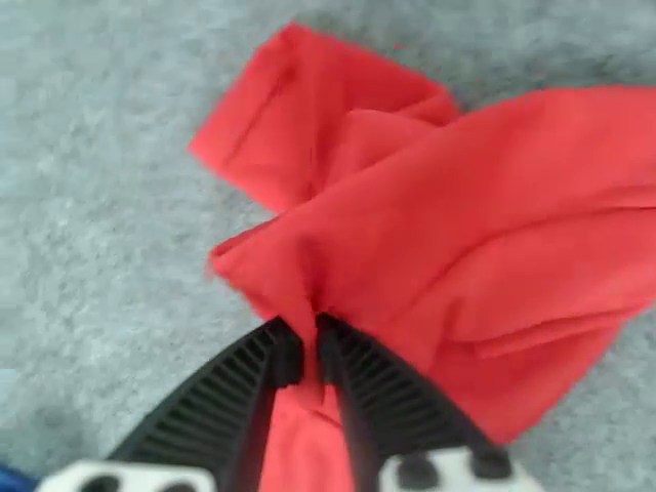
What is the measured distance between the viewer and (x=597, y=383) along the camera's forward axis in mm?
216

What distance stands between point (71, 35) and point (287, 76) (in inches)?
4.11

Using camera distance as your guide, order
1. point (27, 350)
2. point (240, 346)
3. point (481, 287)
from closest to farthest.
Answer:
point (240, 346)
point (481, 287)
point (27, 350)

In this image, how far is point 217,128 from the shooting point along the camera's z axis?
194 millimetres

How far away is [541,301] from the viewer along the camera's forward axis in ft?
0.589

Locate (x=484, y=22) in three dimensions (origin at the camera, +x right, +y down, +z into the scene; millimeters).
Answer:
(67, -95, 196)

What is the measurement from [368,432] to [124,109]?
185 mm

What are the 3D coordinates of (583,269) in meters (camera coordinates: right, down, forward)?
(0.098, 0.008, 0.176)

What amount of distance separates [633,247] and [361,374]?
5.14 inches

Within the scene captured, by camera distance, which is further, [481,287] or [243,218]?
[243,218]

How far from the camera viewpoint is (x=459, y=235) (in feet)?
0.574

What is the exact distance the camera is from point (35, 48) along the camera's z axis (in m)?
0.209

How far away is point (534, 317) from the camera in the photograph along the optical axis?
0.595 ft

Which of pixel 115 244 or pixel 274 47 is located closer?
pixel 274 47

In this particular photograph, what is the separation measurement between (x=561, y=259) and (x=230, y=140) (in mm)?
139

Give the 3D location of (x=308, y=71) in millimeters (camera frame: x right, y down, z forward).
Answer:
(-7, -69, 182)

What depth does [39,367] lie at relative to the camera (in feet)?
0.751

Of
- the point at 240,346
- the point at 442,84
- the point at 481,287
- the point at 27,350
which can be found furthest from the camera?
the point at 27,350

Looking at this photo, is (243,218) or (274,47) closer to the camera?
(274,47)

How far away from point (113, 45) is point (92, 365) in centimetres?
15.0

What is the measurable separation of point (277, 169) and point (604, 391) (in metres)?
0.181

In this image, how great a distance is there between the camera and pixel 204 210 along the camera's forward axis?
8.44 inches

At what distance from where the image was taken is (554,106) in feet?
0.533
